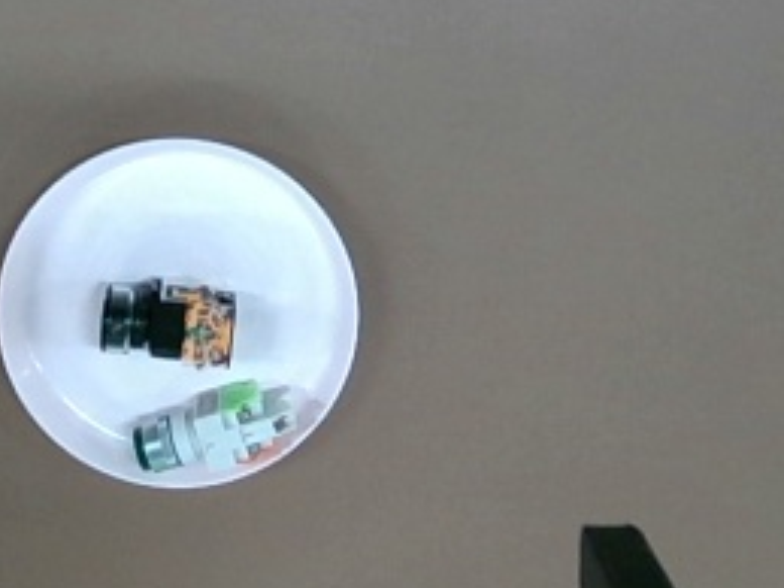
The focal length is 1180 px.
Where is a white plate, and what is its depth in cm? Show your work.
Pixel: (155, 210)
Opposite edges: (178, 140), (178, 486)
Span in the image = 486 - 140 = 346 px
Real span ≈ 17.8 cm
Distance from the camera = focal length × real span / span in the image = 1180 × 17.8 / 346 = 60.7 cm
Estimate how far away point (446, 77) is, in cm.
59.9
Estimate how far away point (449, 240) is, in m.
0.611
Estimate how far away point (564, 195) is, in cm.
61.0
